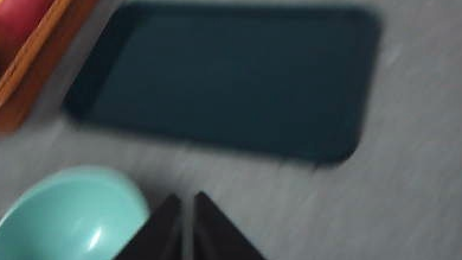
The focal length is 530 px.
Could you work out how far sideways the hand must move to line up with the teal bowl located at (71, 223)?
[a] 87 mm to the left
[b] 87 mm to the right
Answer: a
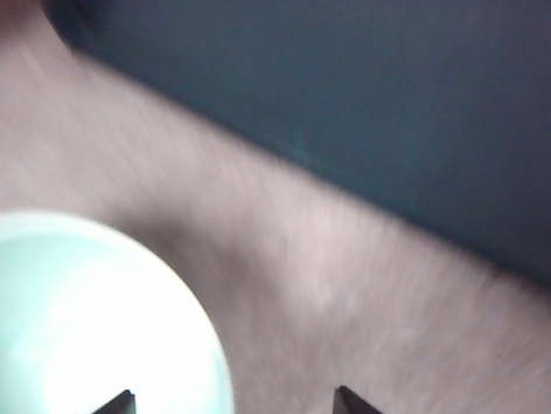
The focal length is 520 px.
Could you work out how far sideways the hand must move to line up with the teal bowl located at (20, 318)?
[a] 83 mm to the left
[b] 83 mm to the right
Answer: a
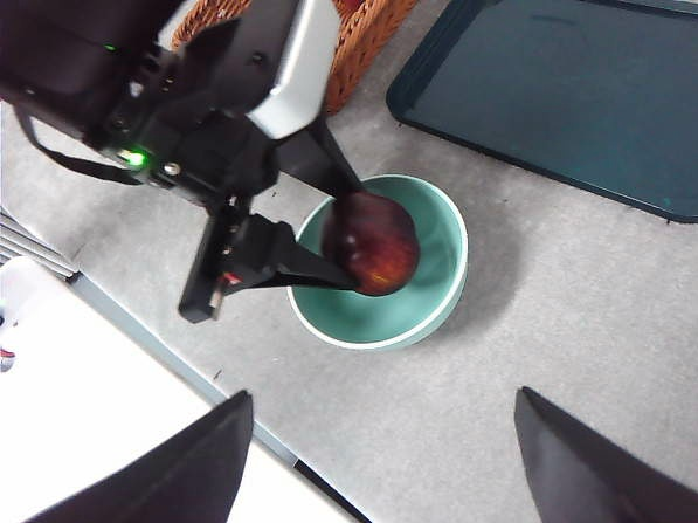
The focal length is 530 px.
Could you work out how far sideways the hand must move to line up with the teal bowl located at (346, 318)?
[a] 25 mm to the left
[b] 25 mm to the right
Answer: a
